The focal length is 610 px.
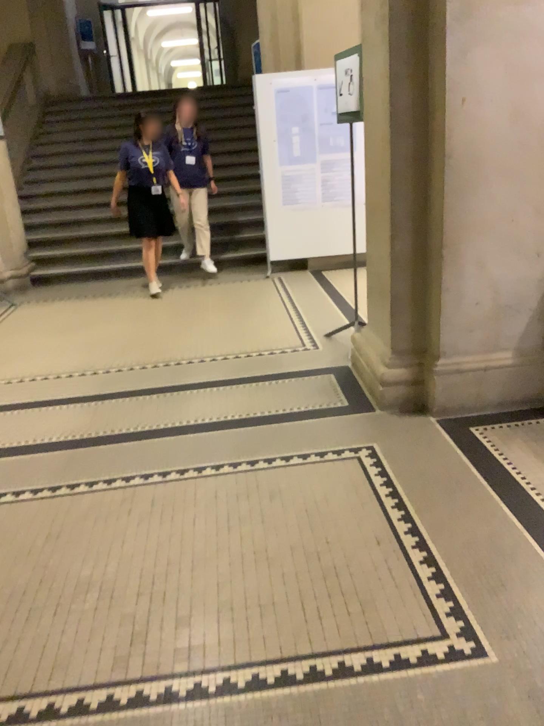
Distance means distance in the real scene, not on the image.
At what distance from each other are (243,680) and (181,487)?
106cm

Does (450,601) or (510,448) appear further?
(510,448)

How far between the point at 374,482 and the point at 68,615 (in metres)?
1.27

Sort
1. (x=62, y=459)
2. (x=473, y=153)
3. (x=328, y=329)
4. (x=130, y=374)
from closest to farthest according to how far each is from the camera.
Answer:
(x=473, y=153)
(x=62, y=459)
(x=130, y=374)
(x=328, y=329)

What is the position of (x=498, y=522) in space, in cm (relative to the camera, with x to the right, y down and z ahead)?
(83, 61, 223)

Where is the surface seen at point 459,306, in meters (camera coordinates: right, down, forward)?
(0.91, -0.23, 2.93)

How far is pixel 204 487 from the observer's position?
2.62m

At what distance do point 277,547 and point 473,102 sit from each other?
6.62 ft

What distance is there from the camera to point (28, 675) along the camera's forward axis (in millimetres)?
1762

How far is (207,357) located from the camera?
4.17m

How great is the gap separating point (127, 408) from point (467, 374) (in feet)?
6.11

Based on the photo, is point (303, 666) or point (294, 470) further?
point (294, 470)

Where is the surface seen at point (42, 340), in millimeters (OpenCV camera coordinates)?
(-1788, -115, 4770)

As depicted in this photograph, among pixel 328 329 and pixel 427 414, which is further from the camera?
pixel 328 329

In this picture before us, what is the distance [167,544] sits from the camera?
2.26m

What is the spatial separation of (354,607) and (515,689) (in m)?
0.49

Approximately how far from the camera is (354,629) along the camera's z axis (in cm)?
181

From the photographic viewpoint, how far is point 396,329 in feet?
10.4

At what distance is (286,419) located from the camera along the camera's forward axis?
3215 mm

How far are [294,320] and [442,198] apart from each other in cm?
216

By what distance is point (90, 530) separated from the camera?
7.82 ft

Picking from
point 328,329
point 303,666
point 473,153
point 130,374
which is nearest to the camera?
point 303,666

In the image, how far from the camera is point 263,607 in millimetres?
1923
